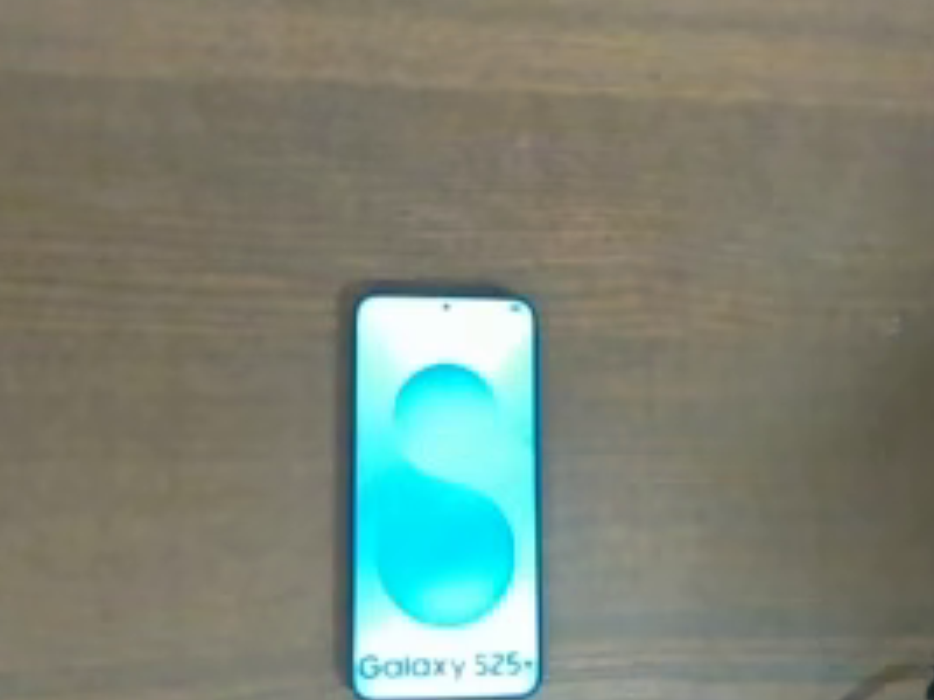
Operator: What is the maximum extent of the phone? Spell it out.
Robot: sixteen centimetres
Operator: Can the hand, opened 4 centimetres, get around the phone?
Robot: no
